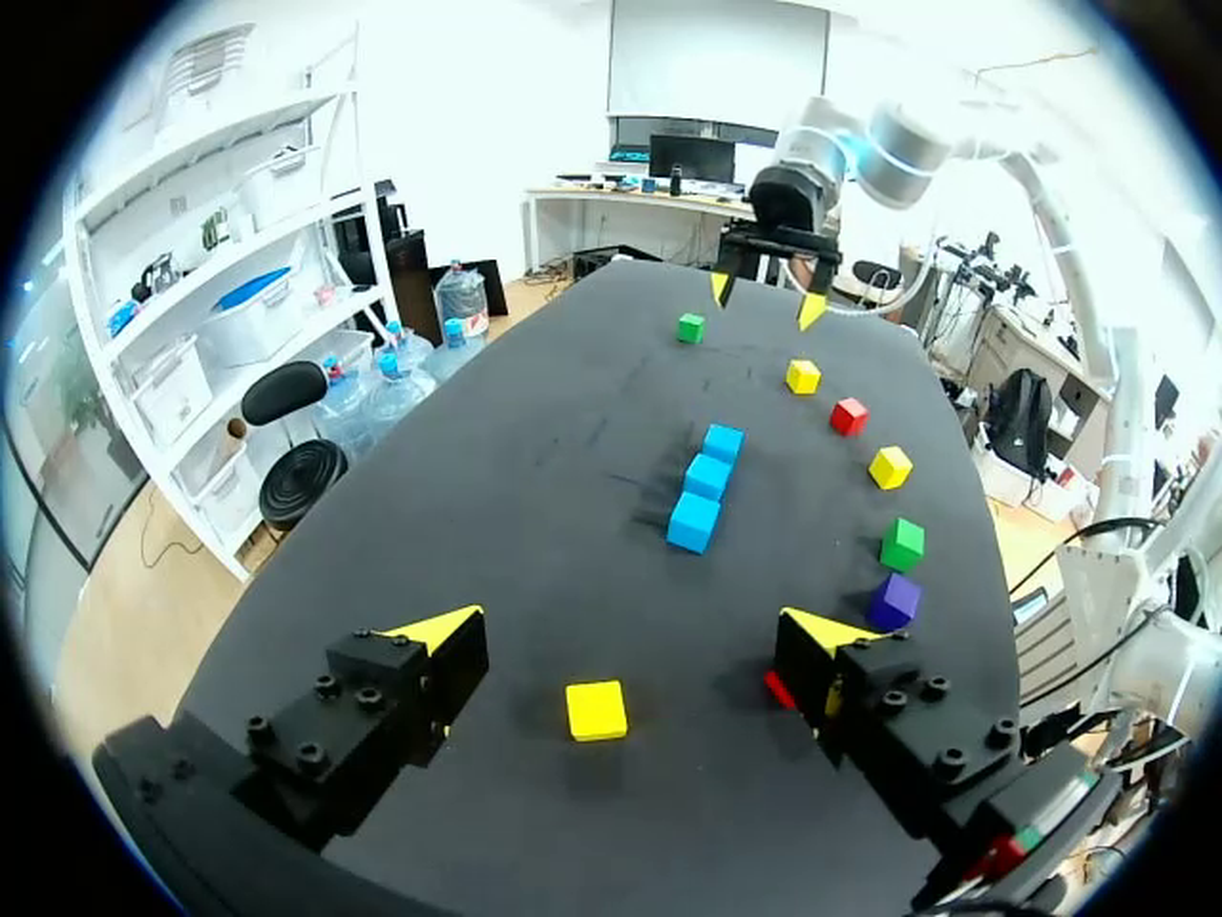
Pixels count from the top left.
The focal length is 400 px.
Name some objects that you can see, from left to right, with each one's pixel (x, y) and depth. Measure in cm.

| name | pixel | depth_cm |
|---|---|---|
| clear plastic water bottle | [457, 350] | 126.8 |
| white desk | [535, 199] | 246.7 |
| yellow cube | [596, 709] | 18.8 |
| green cube | [690, 325] | 51.9 |
| blue cube | [694, 518] | 28.5 |
| black computer monitor | [701, 159] | 226.1 |
| blue cube | [707, 476] | 31.5 |
| blue cube | [724, 444] | 34.3 |
| yellow cube | [802, 377] | 44.5 |
| red cube | [848, 417] | 39.4 |
| yellow cube | [890, 469] | 33.6 |
| purple cube | [894, 604] | 23.0 |
| green cube | [904, 541] | 27.0 |

